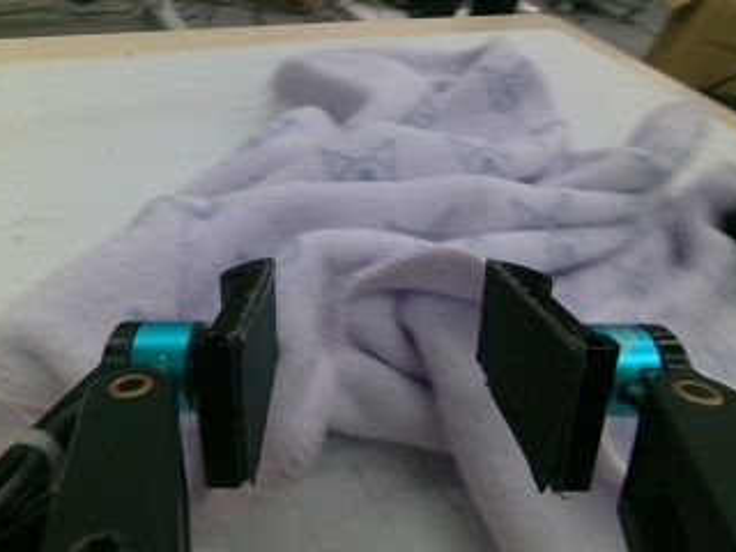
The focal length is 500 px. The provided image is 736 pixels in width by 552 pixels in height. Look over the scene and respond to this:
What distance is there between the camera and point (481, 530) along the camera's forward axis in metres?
0.14

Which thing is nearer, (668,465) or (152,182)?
(668,465)

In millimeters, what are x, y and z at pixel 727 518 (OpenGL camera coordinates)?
(34, -23, -50)

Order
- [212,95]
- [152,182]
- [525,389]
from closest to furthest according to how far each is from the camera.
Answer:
1. [525,389]
2. [152,182]
3. [212,95]

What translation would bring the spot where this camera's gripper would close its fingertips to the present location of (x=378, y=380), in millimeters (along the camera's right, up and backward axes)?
(2, -22, -27)

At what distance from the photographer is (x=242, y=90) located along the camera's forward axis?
279 mm

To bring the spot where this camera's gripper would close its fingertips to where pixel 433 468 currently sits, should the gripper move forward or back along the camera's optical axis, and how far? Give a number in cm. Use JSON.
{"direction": "forward", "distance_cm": 3.8}

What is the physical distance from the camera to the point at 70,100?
0.775 feet

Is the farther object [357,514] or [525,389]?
[357,514]

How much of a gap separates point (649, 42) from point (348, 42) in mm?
3026

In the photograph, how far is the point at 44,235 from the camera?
0.18 meters

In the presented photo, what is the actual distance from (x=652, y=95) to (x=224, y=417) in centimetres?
45.8

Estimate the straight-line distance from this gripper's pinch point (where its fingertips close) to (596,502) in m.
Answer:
0.07

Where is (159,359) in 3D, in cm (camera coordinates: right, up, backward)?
(-3.2, -1.3, -7.5)

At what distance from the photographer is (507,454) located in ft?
0.41

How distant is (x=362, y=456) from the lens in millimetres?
148

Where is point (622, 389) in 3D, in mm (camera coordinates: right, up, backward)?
(38, -17, -77)

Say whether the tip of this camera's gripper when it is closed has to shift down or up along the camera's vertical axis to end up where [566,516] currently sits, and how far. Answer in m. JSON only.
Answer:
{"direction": "down", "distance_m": 0.051}

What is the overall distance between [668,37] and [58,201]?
286.4 cm

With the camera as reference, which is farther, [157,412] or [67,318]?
[67,318]

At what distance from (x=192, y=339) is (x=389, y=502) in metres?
0.09

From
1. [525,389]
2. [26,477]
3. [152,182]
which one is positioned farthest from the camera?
[152,182]

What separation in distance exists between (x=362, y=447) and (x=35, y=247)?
0.442ft

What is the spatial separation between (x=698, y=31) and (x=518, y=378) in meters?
2.81

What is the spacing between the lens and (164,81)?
267mm

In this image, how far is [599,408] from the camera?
7.2cm

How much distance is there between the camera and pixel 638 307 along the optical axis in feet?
0.69
